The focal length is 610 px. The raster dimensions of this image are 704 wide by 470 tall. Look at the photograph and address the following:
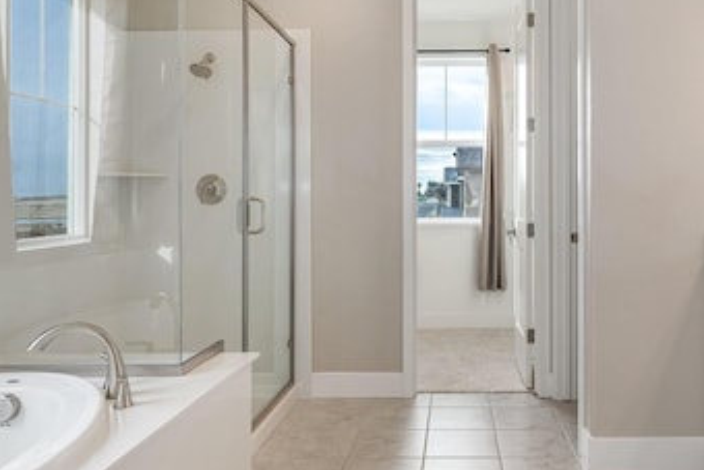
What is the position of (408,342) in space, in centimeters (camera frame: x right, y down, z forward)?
(33, 59, 339)

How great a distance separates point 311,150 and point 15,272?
1.50 metres

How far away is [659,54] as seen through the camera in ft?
7.16

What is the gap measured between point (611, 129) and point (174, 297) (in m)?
1.73

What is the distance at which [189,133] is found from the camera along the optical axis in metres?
2.41

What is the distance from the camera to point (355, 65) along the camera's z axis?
3.39 m

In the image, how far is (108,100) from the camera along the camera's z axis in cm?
254

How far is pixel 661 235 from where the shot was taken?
2.22m

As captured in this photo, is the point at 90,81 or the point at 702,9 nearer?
the point at 702,9

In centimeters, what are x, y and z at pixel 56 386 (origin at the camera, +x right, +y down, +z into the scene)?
(-81, 42, 196)

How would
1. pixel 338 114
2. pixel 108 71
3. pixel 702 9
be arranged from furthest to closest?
pixel 338 114 > pixel 108 71 > pixel 702 9

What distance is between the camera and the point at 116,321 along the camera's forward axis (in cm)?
245

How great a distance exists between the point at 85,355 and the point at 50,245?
0.48 m

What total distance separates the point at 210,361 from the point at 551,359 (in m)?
1.79

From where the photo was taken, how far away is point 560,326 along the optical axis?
10.3 feet

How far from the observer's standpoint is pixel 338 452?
273 cm

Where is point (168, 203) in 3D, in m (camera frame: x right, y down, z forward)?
(-0.64, -0.12, 2.40)

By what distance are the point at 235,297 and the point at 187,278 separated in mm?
484

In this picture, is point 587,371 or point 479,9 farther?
point 479,9

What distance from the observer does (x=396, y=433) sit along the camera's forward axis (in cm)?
289

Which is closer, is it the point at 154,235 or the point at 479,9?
the point at 154,235

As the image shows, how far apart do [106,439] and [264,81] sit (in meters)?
1.89

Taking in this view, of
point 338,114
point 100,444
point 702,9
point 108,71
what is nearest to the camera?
point 100,444
